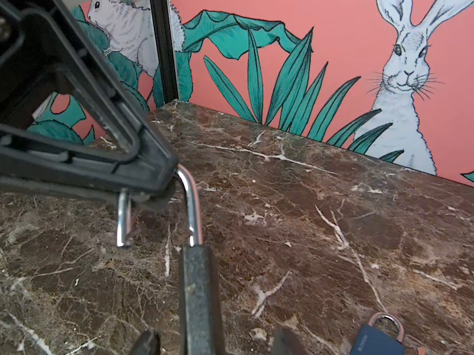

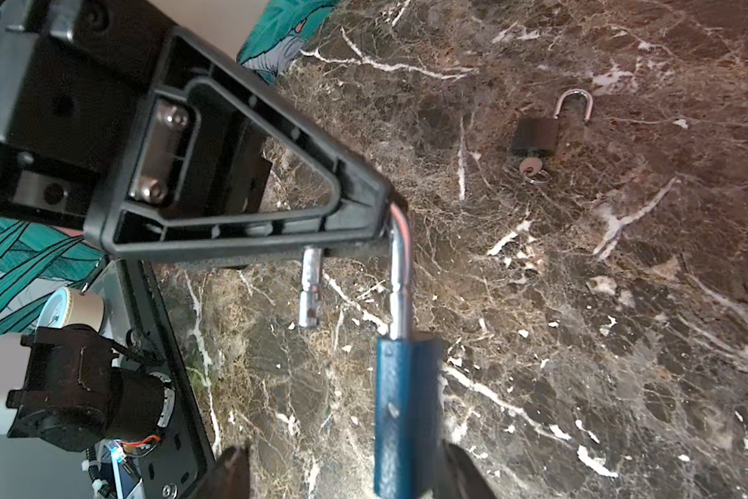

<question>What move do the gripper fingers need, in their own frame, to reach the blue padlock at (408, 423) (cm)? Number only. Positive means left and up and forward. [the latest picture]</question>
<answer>-2, 0, 1</answer>
